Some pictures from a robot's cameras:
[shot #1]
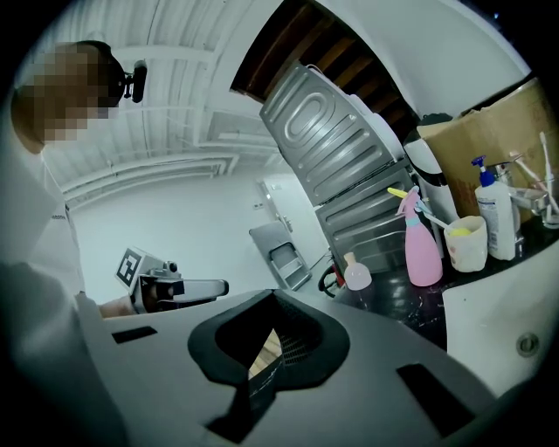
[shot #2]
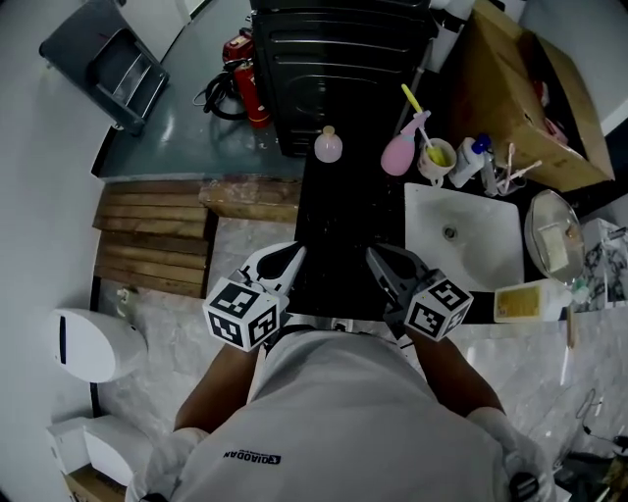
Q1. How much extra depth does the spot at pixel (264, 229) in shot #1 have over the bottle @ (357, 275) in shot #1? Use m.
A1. 1.72

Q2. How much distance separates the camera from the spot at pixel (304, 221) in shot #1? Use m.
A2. 2.80

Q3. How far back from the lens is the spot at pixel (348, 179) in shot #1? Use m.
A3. 0.57

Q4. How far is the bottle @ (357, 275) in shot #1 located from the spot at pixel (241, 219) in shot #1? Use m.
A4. 1.98

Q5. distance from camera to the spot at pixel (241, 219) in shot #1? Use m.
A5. 2.12

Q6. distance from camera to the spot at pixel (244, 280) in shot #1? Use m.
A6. 1.80

